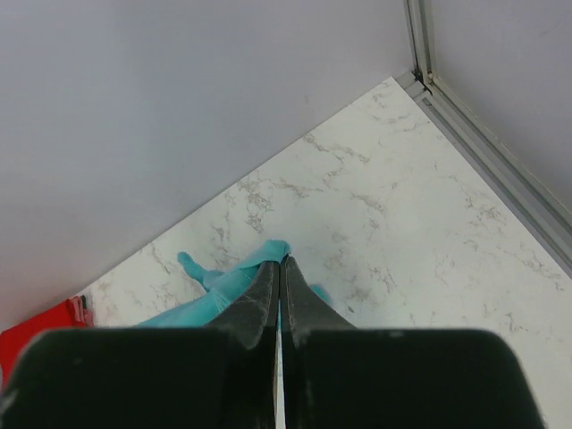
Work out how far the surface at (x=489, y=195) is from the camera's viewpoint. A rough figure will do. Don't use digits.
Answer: Fifty-two centimetres.
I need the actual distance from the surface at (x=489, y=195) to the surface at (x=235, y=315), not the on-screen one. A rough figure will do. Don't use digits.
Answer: Fifty-four centimetres.
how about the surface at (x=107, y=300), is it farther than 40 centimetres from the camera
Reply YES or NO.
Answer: YES.
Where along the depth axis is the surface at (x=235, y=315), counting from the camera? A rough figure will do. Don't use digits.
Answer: Eight centimetres.
